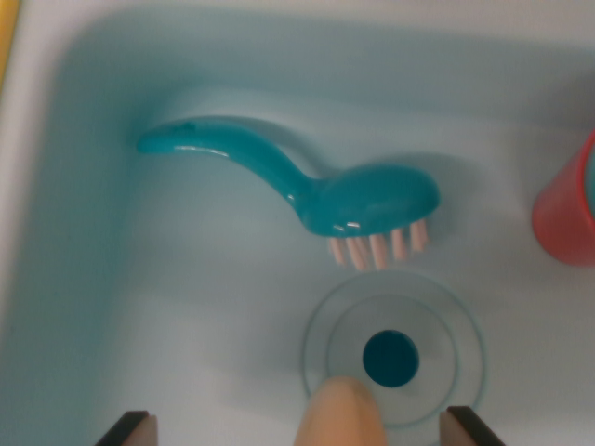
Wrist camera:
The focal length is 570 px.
### Find the distance between the point at <165, 24> and the camera.
~6.0 in.

### Of the point at <82, 395> and the point at <32, 325>, which has the smaller depth?
The point at <32, 325>.

### Distance of the point at <104, 358> from the lens?
~7.3 in.

### What's the camera depth reading for the point at <495, 96>?
~6.4 in.

### camera to the point at <99, 377> distance pls
~7.3 in.

